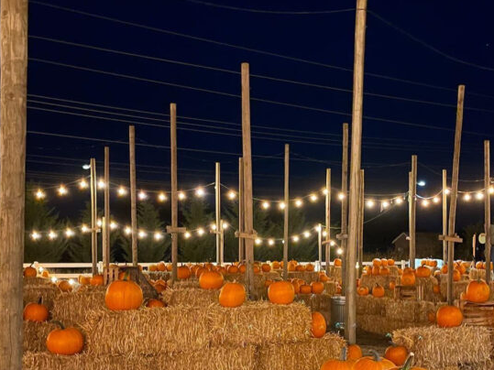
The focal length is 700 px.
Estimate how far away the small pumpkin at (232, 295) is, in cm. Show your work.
Edge pixels: (218, 295), (246, 295)
Actual size ≈ 30.8 cm
Size in the image = 246 - 218 = 28 px
Distance = focal length · actual size / size in the image = 700 · 30.8 / 28 = 770.0 cm
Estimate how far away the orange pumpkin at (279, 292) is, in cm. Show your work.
Edge pixels: (267, 292), (295, 292)
Actual size ≈ 34.6 cm
Size in the image = 295 - 267 = 28 px
Distance = focal length · actual size / size in the image = 700 · 34.6 / 28 = 865.0 cm
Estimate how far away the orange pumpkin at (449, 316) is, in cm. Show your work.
Edge pixels: (436, 316), (463, 316)
Actual size ≈ 34.4 cm
Size in the image = 463 - 436 = 27 px
Distance = focal length · actual size / size in the image = 700 · 34.4 / 27 = 891.9 cm
